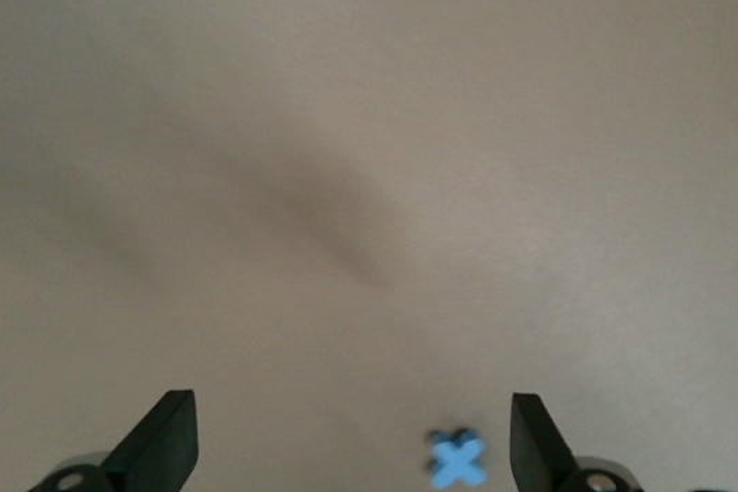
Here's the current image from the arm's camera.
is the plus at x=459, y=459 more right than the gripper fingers Yes.
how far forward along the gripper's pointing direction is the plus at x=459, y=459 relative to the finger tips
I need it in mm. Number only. 76
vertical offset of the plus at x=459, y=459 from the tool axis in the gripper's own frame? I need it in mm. 54 down
